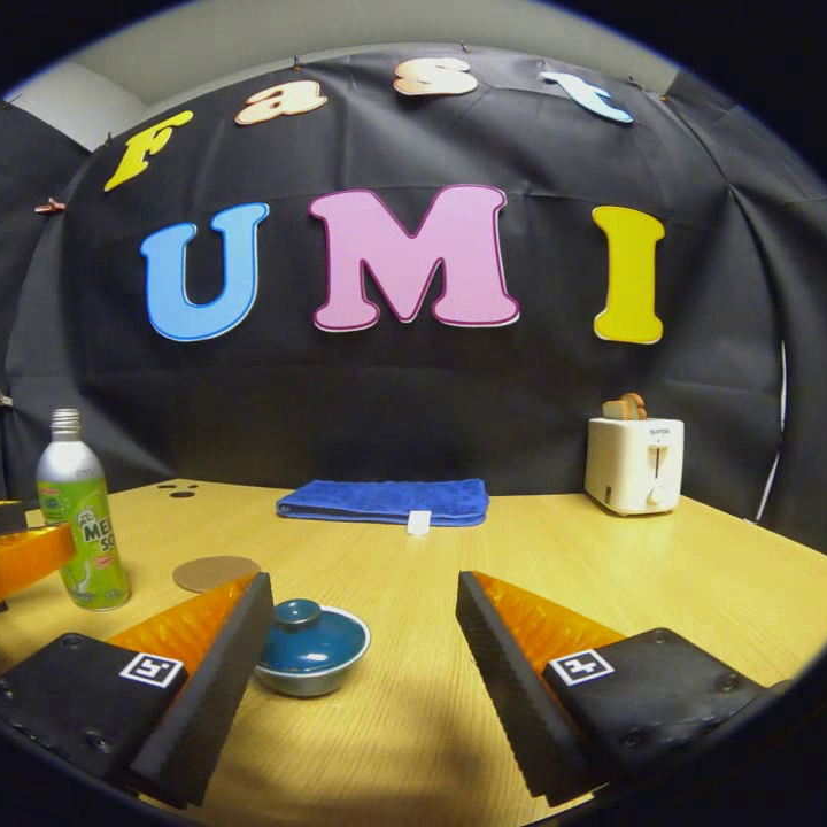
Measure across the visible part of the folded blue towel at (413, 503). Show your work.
Real span ≈ 35.1 cm
Opposite edges: (277, 503), (488, 503)
Span in pixels = 488 − 277 = 211 px
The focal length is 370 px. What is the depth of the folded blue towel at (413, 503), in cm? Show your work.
Depth = focal length × real span ÷ span in pixels = 370 × 35.1 ÷ 211 = 61.5 cm
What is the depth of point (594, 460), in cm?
59.0
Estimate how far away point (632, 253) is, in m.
0.49
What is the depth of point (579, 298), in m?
0.55
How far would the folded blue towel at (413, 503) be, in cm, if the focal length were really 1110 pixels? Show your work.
Depth = focal length × real span ÷ span in pixels = 1110 × 35.1 ÷ 211 = 184.6 cm
